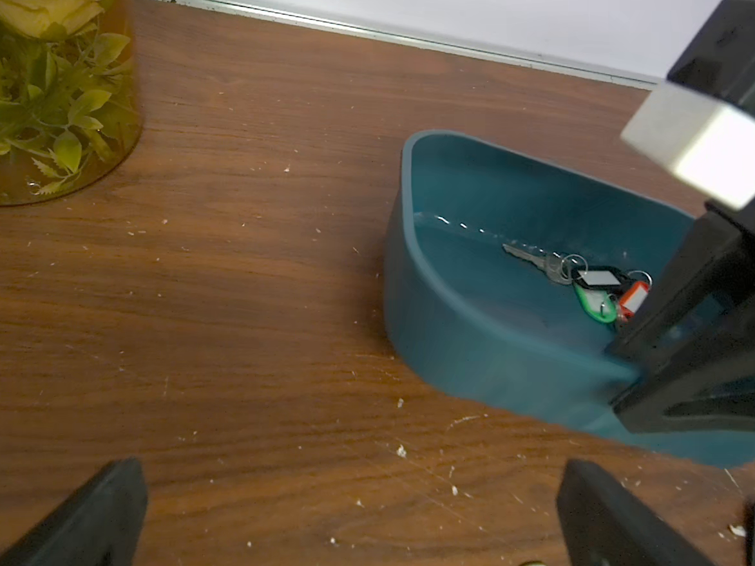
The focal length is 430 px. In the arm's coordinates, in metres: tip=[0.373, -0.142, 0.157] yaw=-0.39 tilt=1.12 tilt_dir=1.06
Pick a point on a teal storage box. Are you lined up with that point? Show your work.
Teal storage box: at (493, 331)
Where the gripper would land if it went straight down: (265, 521)
Gap right in the image ≈ 0.074 m
Gap up in the image ≈ 0.055 m
Image right, in the arm's axes = (cos(yaw), sin(yaw)) = (cos(-0.39), sin(-0.39)) = (0.925, -0.380)
Image up, in the arm's axes = (-sin(yaw), cos(yaw)) = (0.380, 0.925)
Move = gap right × image right + gap up × image up = 0.074 × (0.925, -0.380) + 0.055 × (0.380, 0.925) = (0.089, 0.023) m
New position = tip + move = (0.373, -0.142) + (0.089, 0.023) = (0.462, -0.119) m
Length of the move = √(0.089² + 0.023²) = 0.092 m
Lined up (within 0.02 m)? 0.092 ≥ 0.02, so no
